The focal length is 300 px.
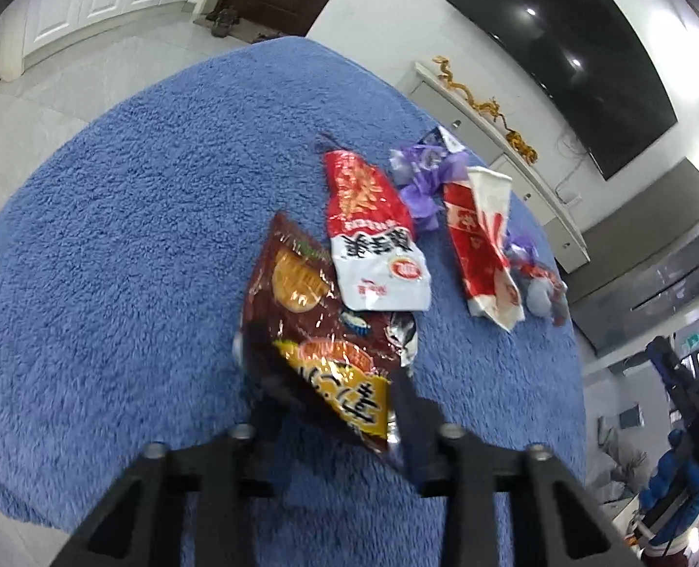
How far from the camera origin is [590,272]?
1.702 meters

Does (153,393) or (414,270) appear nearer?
(153,393)

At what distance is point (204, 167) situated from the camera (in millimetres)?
153

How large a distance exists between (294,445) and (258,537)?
0.045 meters

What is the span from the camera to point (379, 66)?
135.3 centimetres

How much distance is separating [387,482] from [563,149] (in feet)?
6.980

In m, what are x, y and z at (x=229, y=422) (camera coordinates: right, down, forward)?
(-0.048, 0.055, 0.102)

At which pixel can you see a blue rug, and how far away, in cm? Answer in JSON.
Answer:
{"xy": [109, 222], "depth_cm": 10.7}

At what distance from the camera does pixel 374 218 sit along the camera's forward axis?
19.1 centimetres

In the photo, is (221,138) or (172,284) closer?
(172,284)

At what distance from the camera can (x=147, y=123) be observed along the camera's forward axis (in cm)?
14.2

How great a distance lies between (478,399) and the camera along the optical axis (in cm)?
18.9

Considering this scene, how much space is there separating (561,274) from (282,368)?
2509 millimetres

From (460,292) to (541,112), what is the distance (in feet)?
5.984

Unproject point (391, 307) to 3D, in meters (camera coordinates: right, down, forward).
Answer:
(0.022, 0.013, 0.160)

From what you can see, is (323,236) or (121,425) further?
(323,236)

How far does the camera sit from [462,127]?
128.2 cm

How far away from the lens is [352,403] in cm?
9.6
